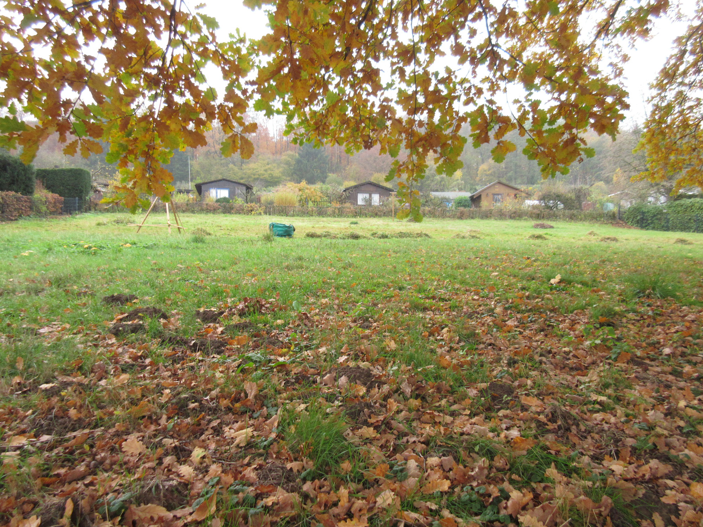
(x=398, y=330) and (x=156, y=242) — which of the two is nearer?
(x=398, y=330)

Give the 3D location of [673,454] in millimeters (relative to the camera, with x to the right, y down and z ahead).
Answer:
(1760, 1045, 1870)

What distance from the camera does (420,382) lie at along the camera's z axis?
264 cm

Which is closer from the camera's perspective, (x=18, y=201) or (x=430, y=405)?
(x=430, y=405)

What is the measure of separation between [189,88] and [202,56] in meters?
0.95

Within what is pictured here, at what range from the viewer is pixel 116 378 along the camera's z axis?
2.52 metres

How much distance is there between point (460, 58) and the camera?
3.61 m

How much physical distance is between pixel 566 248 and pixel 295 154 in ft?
156

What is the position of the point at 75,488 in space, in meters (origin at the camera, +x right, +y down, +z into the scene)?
(-1.29, 1.05, 1.59)

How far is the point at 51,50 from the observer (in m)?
2.22

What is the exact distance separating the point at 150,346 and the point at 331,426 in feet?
6.50

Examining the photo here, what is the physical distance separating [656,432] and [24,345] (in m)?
4.63

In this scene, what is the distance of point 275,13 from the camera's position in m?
2.51

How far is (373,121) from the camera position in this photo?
4.36 meters

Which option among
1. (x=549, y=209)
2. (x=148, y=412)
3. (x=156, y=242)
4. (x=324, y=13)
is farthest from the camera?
(x=549, y=209)

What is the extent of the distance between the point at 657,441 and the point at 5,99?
445 centimetres

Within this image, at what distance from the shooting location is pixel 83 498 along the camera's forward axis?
1.51 m

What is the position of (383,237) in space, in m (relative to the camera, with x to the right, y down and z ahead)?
(1.27, -1.03, 13.66)

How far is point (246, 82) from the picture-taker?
10.3ft

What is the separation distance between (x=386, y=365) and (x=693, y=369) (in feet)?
8.04

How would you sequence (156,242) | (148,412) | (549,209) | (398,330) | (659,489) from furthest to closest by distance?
(549,209)
(156,242)
(398,330)
(148,412)
(659,489)

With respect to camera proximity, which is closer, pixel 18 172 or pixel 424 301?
pixel 424 301

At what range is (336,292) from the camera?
5.02m
